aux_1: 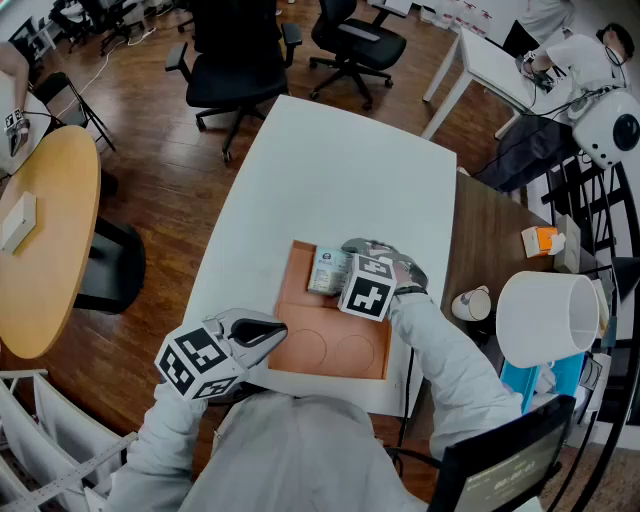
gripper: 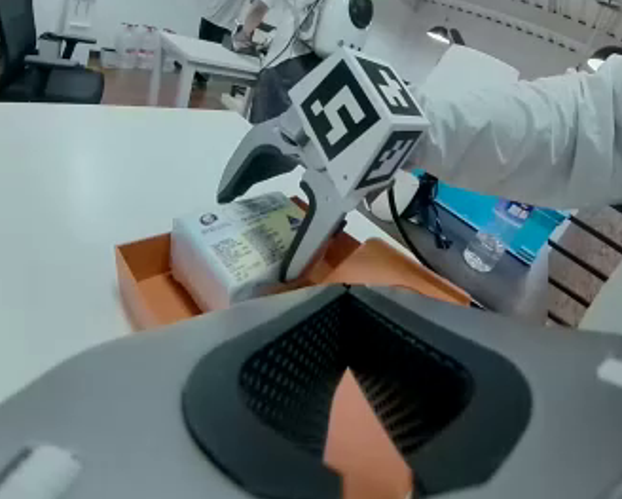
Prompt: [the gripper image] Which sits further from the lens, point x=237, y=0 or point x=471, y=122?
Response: Point x=237, y=0

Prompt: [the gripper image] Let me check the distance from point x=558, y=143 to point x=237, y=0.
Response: ~2881 millimetres

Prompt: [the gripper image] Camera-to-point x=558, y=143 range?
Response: ~204 millimetres

